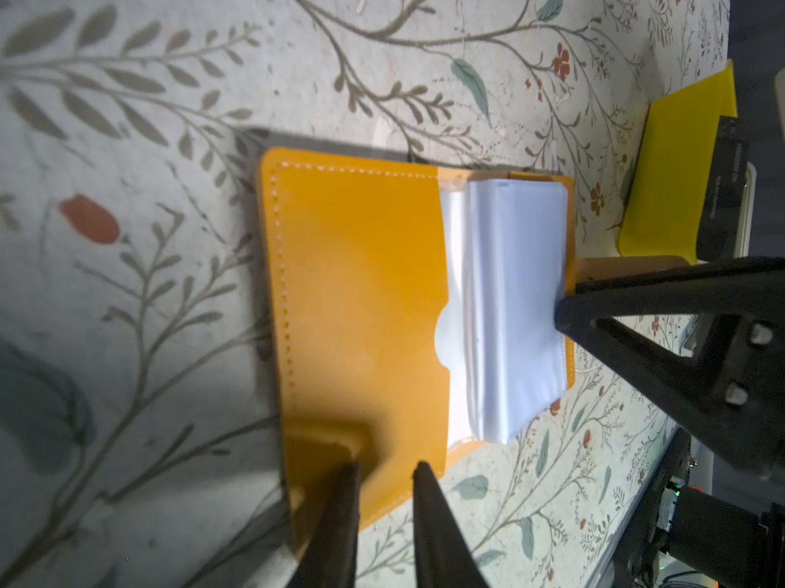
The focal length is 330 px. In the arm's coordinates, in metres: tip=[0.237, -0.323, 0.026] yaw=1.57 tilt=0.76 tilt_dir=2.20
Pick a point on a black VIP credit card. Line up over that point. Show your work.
Black VIP credit card: at (719, 227)
Going straight down, the gripper lands at: (365, 471)
Gap right in the picture: about 0.236 m
Gap up in the picture: about 0.084 m
Picture right, in the arm's axes = (cos(yaw), sin(yaw)) = (cos(1.57), sin(1.57)) = (0.001, 1.000)
Picture up, in the arm's axes = (-sin(yaw), cos(yaw)) = (-1.000, 0.001)
Move = gap right * picture right + gap up * picture up = 0.236 * (0.001, 1.000) + 0.084 * (-1.000, 0.001) = (-0.084, 0.236) m
Goal = tip + move = (0.237, -0.323) + (-0.084, 0.236) = (0.153, -0.087) m
Distance to move = sqrt((-0.084)^2 + 0.236^2) = 0.251 m
Lined up before the move (within 0.02 m)? 0.251 >= 0.02, so no
